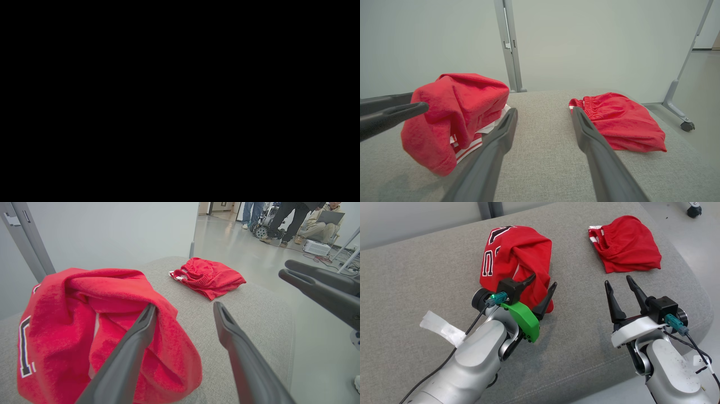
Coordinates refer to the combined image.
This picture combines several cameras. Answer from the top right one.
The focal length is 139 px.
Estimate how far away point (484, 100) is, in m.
0.223
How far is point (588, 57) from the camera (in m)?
0.715
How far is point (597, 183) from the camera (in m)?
0.062
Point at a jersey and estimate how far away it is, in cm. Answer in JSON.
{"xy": [455, 112], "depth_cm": 17.5}
